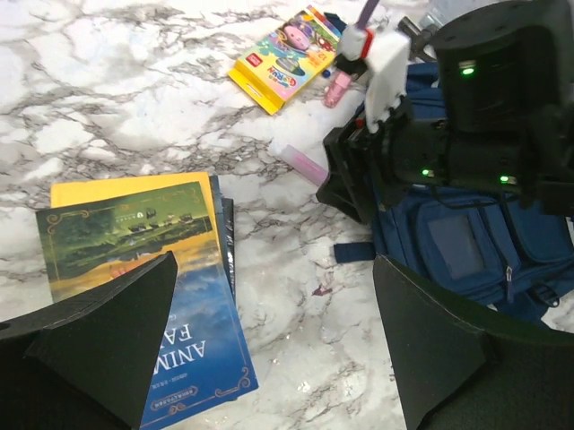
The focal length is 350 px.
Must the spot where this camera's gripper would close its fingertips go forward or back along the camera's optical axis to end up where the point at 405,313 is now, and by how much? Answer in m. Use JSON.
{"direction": "back", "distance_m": 0.038}

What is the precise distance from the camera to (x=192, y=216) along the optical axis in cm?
34.8

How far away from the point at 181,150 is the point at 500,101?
0.344 metres

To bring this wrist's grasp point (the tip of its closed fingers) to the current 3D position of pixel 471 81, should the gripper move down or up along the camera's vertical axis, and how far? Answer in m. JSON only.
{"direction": "up", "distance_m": 0.103}

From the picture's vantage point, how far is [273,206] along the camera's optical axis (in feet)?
1.475

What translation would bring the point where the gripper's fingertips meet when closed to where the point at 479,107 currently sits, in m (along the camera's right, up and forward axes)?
(0.126, 0.089, 0.071)

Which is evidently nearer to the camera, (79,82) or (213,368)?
(213,368)

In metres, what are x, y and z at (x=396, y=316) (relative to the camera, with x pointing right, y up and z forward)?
(0.036, -0.033, 0.119)

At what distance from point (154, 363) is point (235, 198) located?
320mm

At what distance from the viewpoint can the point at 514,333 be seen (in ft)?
0.222

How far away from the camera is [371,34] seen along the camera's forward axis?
0.260 m

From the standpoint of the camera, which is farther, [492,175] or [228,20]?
[228,20]

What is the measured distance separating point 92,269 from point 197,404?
150 mm

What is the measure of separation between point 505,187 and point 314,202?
0.834 ft

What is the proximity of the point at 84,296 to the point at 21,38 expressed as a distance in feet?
1.557

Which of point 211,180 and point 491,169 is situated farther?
point 211,180

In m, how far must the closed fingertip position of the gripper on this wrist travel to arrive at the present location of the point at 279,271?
0.281

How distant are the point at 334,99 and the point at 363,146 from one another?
26.1 centimetres

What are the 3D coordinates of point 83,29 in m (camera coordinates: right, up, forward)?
(-0.262, 0.242, 0.442)

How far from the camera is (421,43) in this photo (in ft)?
1.945

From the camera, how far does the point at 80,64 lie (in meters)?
0.427

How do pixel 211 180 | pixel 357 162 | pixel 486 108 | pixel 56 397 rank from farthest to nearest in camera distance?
pixel 211 180 > pixel 357 162 > pixel 486 108 > pixel 56 397

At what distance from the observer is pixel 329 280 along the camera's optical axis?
44.3 cm

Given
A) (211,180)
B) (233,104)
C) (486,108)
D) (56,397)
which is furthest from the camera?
(233,104)

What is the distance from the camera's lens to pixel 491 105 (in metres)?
0.215

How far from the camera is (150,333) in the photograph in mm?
122

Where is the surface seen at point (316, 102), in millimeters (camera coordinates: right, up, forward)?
(38, 172, 517)
